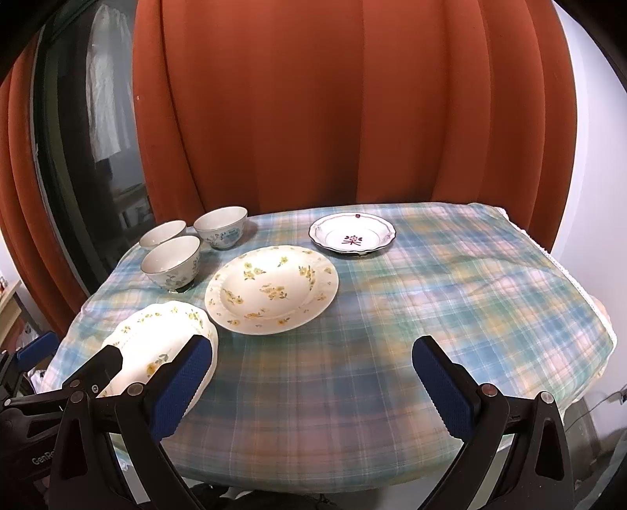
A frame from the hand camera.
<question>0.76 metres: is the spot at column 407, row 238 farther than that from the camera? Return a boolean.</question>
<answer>false</answer>
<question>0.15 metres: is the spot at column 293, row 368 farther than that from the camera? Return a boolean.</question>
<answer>true</answer>
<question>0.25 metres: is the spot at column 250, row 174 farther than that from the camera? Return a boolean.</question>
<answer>true</answer>
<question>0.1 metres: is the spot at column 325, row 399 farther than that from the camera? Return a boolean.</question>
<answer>true</answer>
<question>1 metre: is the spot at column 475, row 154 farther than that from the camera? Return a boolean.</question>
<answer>false</answer>
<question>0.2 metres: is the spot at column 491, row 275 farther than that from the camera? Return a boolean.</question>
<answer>true</answer>
